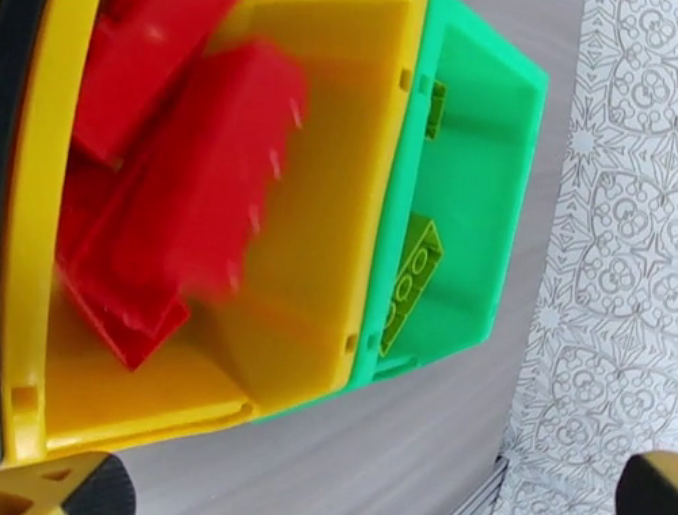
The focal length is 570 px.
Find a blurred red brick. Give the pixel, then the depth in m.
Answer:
[204,182], 0.148 m

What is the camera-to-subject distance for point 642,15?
1.657ft

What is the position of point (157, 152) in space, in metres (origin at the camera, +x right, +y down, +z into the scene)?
(-0.050, -0.029, 0.151)

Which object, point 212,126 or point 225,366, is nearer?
point 212,126

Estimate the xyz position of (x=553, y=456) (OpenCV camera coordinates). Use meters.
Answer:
(0.280, 0.264, 0.679)

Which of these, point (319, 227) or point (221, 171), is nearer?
point (221, 171)

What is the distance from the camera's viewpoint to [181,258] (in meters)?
0.148

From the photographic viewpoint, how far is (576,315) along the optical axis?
0.628m

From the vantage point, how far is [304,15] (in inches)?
7.58

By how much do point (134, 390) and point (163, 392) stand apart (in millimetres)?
11

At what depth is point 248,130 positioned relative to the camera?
0.155m

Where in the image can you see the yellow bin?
(313,235)

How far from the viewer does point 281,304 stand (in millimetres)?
201

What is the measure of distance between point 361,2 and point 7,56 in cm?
12.4

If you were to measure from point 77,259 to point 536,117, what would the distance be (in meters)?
0.219

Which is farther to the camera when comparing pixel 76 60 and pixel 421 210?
pixel 421 210

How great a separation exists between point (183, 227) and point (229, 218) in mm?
16

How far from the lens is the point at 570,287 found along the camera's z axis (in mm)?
627

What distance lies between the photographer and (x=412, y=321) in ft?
1.003
